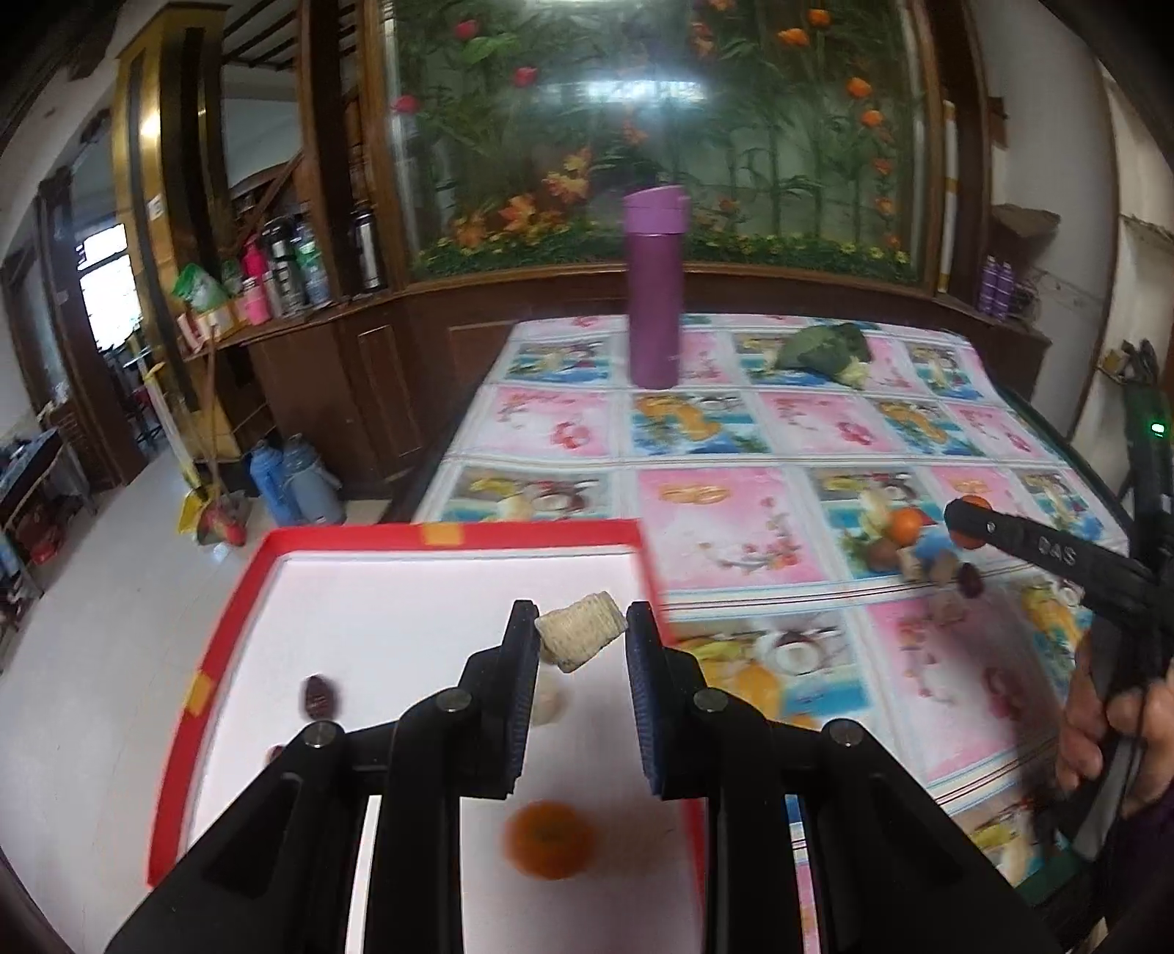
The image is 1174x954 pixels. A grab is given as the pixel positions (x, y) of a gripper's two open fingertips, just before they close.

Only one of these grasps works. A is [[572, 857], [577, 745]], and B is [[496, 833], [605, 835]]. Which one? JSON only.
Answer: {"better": "B", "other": "finger_hits_object"}

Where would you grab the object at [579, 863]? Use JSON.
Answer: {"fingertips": [[486, 864], [611, 819]]}

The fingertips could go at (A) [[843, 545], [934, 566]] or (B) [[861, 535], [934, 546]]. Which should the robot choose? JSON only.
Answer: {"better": "B", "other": "blocked"}

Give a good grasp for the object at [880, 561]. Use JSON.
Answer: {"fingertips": [[867, 539], [930, 549]]}

